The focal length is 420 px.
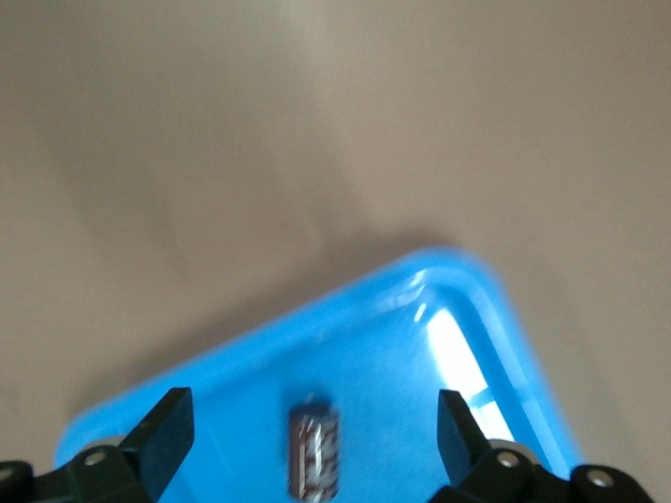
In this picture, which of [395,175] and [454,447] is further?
[395,175]

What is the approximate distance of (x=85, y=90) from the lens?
239 mm

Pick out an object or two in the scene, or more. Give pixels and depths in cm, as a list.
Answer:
- electrolytic capacitor (314, 458): 22.7 cm

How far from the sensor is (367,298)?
20.6 cm

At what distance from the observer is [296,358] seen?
0.791ft

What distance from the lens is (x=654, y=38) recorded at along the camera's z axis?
22.6 centimetres

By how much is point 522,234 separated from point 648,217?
0.072 metres

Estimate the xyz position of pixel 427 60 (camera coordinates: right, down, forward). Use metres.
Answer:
(0.052, -0.107, 0.231)

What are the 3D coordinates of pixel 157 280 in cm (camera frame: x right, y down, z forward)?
(-10.5, 1.7, 24.5)

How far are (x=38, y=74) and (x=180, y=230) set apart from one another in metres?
0.120

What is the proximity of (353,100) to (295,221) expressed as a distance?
0.076 metres

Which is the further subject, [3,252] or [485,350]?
[3,252]

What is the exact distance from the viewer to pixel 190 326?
0.246m

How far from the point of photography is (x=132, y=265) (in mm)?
245

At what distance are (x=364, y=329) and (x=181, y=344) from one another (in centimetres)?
10.9

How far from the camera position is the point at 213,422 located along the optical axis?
249 mm

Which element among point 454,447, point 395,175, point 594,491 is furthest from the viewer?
point 395,175

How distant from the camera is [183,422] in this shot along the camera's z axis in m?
0.142
